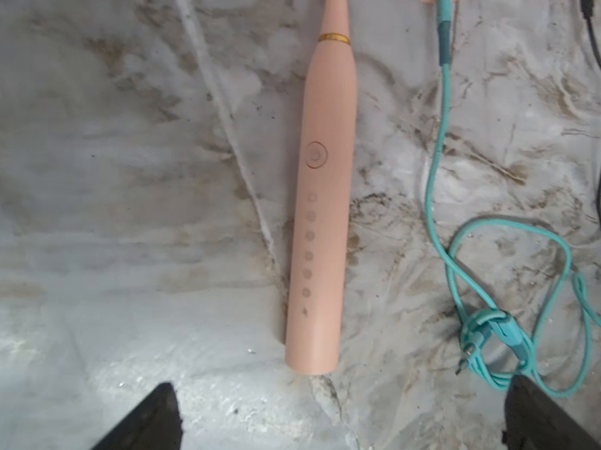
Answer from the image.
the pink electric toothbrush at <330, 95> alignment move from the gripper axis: 0.1 inches to the left, 2.1 inches up
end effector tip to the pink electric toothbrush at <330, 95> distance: 4.1 inches
